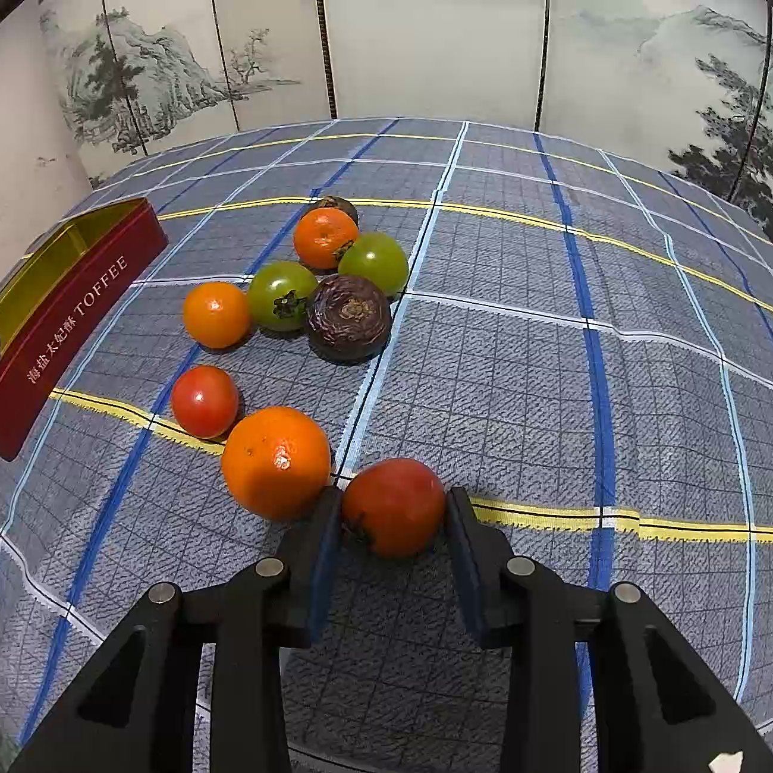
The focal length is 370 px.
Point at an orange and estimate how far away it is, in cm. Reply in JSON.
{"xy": [275, 460], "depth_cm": 10.9}
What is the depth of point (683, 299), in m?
0.19
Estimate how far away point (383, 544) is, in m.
0.10
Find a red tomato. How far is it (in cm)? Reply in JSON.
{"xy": [205, 398], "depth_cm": 13.4}
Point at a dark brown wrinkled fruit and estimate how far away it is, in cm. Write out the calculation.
Position in the image: (347, 312)
Endpoints: (305, 318), (390, 318)
Size in the image = 390 - 305 = 85 px
Actual size ≈ 3.8 cm
Depth = focal length * actual size / size in the image = 370 * 3.8 / 85 = 16.5 cm
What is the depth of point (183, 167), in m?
0.41
